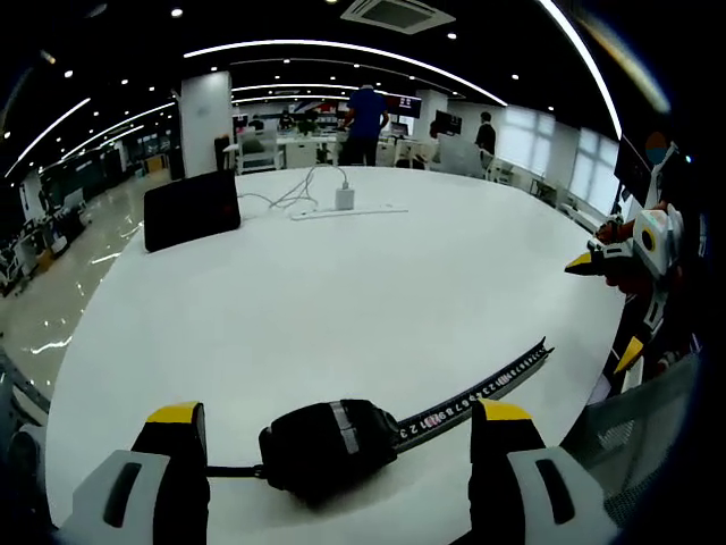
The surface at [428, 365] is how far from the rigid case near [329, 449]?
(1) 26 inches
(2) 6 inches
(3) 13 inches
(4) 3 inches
2
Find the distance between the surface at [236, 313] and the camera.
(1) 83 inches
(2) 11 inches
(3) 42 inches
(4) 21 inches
2
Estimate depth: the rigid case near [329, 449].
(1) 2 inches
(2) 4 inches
2
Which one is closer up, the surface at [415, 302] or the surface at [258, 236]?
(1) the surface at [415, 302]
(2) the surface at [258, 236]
1
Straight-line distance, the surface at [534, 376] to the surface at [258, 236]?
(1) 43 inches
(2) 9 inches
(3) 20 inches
3
